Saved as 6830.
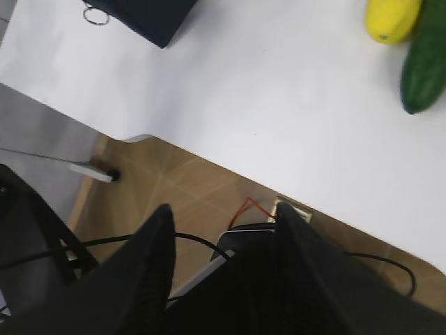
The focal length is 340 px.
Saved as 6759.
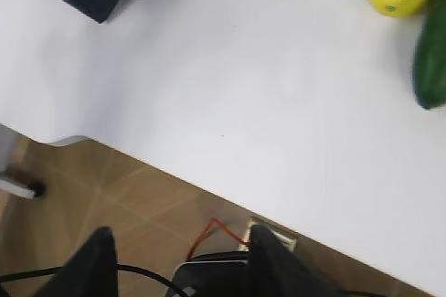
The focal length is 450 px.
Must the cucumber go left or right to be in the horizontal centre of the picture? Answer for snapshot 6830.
Left
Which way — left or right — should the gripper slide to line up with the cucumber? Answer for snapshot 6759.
Right
